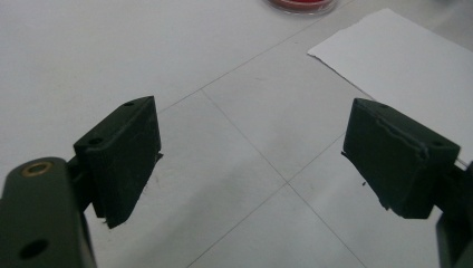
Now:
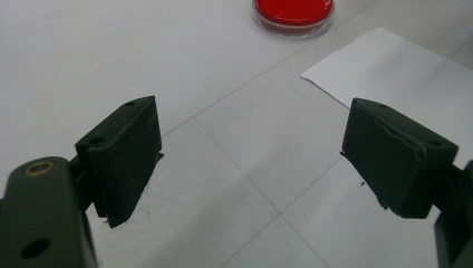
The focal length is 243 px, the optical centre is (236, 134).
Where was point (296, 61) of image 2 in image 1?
[303, 39]
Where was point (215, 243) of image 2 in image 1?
[224, 209]
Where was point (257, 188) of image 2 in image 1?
[264, 158]
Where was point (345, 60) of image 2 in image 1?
[351, 39]
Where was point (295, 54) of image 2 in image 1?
[301, 31]
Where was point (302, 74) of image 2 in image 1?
[309, 51]
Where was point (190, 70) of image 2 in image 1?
[196, 43]
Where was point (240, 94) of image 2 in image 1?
[247, 68]
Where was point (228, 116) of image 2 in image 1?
[235, 89]
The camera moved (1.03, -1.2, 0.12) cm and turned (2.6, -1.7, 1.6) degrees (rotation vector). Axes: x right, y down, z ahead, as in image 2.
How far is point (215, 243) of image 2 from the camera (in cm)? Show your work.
Same point in image 1: (224, 209)
Lens distortion: small
Without the rotation = (224, 209) rotated by (-2.6, 1.7, -1.6) degrees = (233, 221)
Parallax in y = 221 - 243 = -22 px
Pixels from centre = 221 - 134 = 87 px
Depth = (focal length × move down - pixels from centre × move ahead) / parallax = (243 × (-1.2) - 87 × 0.12) / (-22) = (-291.6 - 10.44) / (-22) = -302.04 / (-22) = 13.7 cm
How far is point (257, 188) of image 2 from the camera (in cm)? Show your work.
Same point in image 1: (264, 158)
Lens distortion: small
Without the rotation = (264, 158) rotated by (-2.6, 1.7, -1.6) degrees = (272, 168)
Parallax in y = 168 - 188 = -20 px
Pixels from centre = 168 - 134 = 34 px
Depth = (focal length × move down - pixels from centre × move ahead) / parallax = (243 × (-1.2) - 34 × 0.12) / (-20) = (-291.6 - 4.08) / (-20) = -295.68 / (-20) = 14.8 cm
